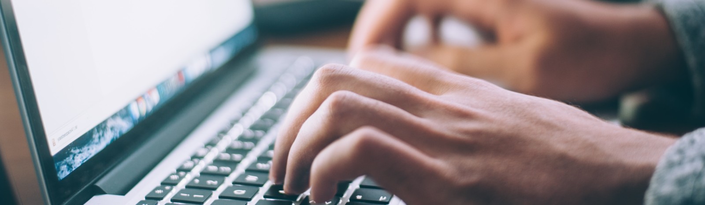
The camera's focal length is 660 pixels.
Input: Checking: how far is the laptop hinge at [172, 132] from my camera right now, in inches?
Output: 17.1
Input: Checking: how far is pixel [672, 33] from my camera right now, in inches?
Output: 20.3
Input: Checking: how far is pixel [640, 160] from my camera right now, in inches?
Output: 12.9
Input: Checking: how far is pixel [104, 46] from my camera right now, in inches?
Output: 14.8
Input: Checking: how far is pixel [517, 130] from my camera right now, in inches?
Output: 13.3
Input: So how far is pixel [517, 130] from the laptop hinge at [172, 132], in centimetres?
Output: 22.5
